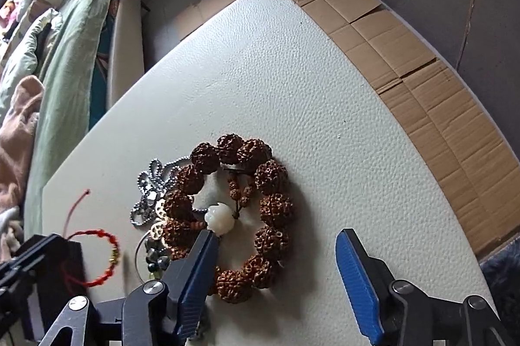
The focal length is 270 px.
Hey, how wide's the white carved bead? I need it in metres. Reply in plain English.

0.017 metres or so.

